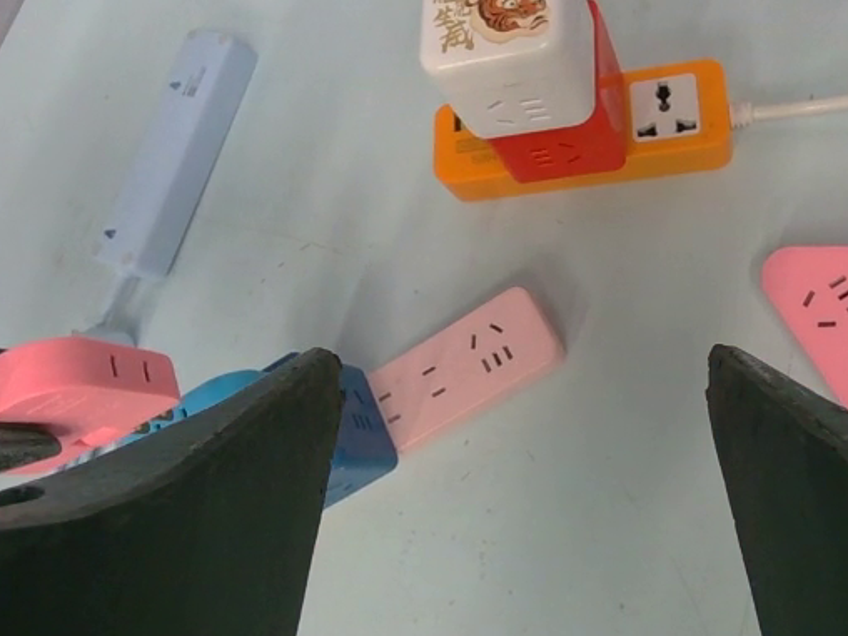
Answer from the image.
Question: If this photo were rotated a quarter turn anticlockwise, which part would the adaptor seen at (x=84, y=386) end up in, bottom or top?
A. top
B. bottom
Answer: B

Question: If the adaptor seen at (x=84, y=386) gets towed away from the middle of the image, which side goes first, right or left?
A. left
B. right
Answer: A

